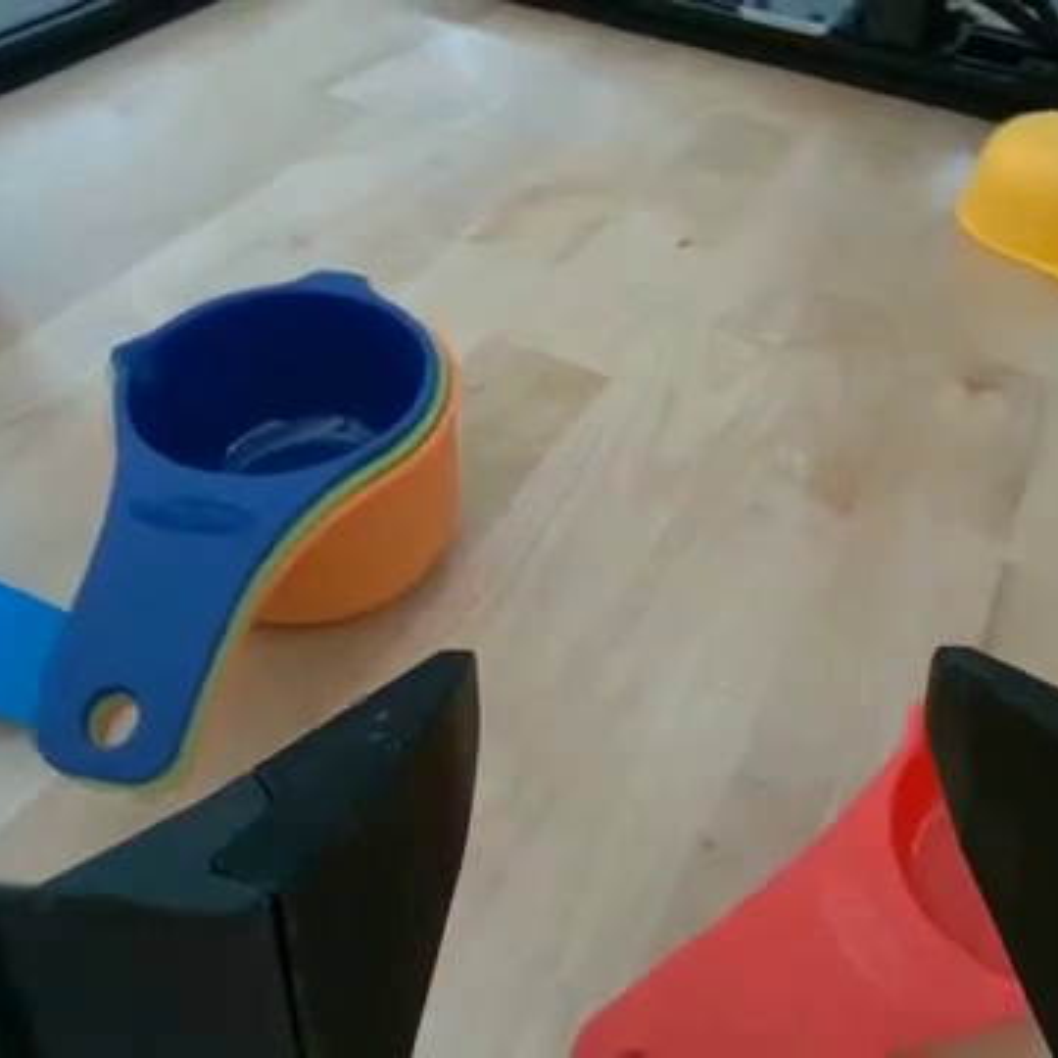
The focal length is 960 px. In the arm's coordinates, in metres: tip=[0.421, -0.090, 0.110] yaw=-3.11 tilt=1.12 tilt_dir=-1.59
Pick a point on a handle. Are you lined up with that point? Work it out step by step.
Handle: pixel (756, 965)
Going straight down, the gripper lands at: (612, 1008)
Error right in the picture ≈ 0.027 m
Error up in the picture ≈ 0.005 m
Picture right, in the arm's axes = (cos(yaw), sin(yaw)) = (cos(-3.11), sin(-3.11)) = (-1.000, -0.032)
Picture up, in the arm's axes = (-sin(yaw), cos(yaw)) = (0.032, -1.000)
Move = error right × picture right + error up × picture up = 0.027 × (-1.000, -0.032) + 0.005 × (0.032, -1.000) = (-0.027, -0.006) m
Target = tip + move = (0.421, -0.090) + (-0.027, -0.006) = (0.394, -0.096) m
Length of the move = √((-0.027)² + (-0.006)²) = 0.028 m
Lined up (within 0.02 m)? 0.028 ≥ 0.02, so no
